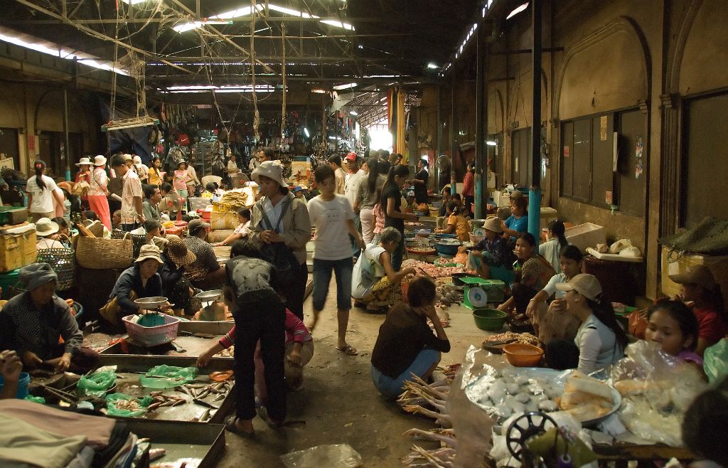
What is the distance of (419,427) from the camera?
453cm

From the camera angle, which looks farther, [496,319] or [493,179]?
[493,179]

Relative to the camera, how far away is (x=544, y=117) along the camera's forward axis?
13.3 m

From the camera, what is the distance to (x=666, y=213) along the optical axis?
7641mm

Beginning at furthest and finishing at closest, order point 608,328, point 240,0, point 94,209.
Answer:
point 240,0 → point 94,209 → point 608,328

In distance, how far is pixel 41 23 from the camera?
14.8m

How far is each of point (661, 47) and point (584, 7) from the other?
11.4ft

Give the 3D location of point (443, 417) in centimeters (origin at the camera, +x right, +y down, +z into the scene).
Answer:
(56, 130, 423)

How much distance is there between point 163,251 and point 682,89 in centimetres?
658

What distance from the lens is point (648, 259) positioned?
805cm

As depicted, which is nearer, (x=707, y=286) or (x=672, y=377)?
(x=672, y=377)

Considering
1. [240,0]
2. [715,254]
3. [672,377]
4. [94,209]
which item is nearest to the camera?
[672,377]

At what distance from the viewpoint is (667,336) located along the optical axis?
374 centimetres

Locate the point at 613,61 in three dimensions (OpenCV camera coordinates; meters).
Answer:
(3.96, -2.74, 9.44)

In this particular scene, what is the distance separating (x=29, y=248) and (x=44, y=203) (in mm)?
4631

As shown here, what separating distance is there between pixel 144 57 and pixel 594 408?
1510 cm

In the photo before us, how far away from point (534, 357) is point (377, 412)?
1.44 meters

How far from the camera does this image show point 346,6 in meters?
15.4

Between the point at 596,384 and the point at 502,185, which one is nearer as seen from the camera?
the point at 596,384

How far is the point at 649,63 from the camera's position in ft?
26.4

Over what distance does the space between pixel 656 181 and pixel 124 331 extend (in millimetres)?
6914

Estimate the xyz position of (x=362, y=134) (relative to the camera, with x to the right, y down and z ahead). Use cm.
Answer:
(-9, -876, 5209)

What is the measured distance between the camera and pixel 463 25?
14734mm
